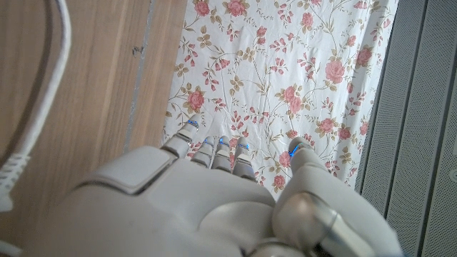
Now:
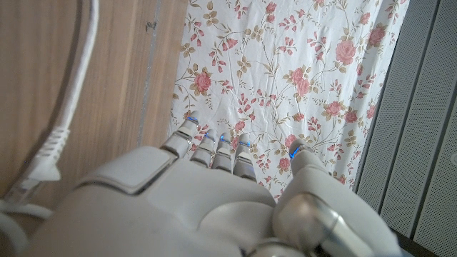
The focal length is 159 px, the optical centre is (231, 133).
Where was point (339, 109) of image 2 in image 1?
[332, 126]
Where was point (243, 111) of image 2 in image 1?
[236, 128]
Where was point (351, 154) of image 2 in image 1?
[347, 171]
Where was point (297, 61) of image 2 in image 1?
[288, 80]
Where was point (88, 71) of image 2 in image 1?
[61, 95]
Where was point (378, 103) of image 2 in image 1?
[372, 122]
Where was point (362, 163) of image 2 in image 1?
[360, 183]
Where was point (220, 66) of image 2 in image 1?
[213, 84]
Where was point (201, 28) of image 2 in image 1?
[195, 49]
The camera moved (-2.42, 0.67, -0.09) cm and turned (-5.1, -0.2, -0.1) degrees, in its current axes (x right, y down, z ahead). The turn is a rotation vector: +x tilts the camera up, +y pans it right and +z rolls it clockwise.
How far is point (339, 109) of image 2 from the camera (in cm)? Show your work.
In image 1: (332, 126)
Lens distortion: small
Corrected for the turn = (332, 126) rotated by (5.1, 0.2, 0.1) degrees = (334, 112)
Disparity in x = 334 - 339 = -5 px, too small to triangulate
Depth ~ 65.6 cm
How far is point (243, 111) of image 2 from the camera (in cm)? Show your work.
In image 1: (236, 128)
Lens distortion: small
Corrected for the turn = (236, 128) rotated by (5.1, 0.2, 0.1) degrees = (237, 114)
Disparity in x = 237 - 243 = -6 px, too small to triangulate
Depth ~ 60.1 cm
